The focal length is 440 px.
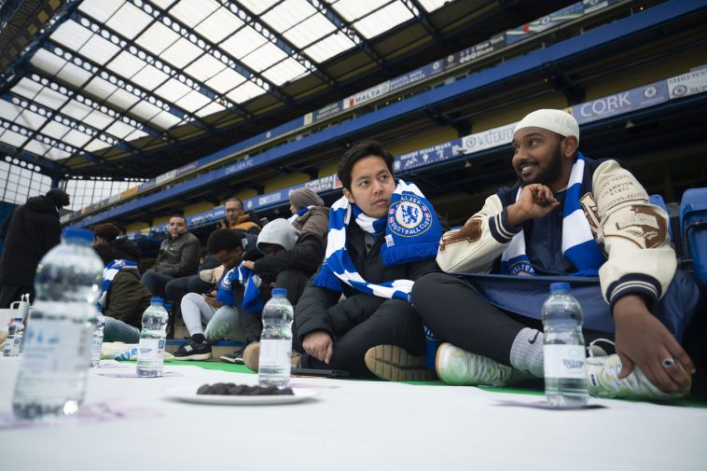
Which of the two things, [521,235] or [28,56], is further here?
[28,56]

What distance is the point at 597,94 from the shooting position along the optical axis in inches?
333

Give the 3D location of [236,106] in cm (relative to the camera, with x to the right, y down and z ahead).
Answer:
(-387, -425, 1443)

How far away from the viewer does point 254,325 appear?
10.3ft

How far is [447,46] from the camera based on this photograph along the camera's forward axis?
11.3 meters

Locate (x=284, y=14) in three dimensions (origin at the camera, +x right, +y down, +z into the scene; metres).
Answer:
(-1.66, -5.36, 10.58)

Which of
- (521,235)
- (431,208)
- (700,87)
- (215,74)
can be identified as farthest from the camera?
(215,74)

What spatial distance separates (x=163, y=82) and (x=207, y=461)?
14.7 m

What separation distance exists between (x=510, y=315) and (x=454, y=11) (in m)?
10.6

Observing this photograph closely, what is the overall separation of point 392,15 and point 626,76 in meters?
5.27

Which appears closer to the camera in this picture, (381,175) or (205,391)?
(205,391)

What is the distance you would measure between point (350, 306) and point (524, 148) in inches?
35.9

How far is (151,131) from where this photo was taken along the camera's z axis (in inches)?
632

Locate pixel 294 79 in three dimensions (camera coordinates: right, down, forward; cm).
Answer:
(-178, -469, 1316)

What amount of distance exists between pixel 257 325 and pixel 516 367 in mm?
2219

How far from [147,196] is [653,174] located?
16.5 metres

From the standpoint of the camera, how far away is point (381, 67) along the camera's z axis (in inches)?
481

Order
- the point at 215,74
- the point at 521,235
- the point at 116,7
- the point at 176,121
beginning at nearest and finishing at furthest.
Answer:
the point at 521,235
the point at 116,7
the point at 215,74
the point at 176,121

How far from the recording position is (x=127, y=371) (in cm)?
159

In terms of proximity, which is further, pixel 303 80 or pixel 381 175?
pixel 303 80

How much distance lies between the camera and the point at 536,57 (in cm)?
797

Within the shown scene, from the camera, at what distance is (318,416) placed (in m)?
0.71

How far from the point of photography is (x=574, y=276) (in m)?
1.29
